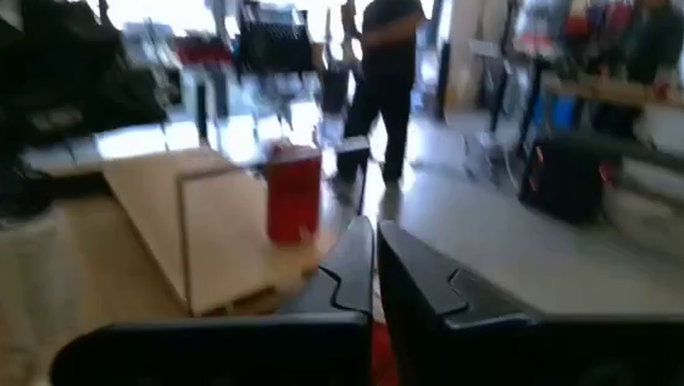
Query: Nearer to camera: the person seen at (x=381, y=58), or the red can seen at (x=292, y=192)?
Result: The red can.
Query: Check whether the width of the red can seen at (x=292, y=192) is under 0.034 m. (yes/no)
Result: No.
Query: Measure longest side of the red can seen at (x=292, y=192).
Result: ~0.12 m.
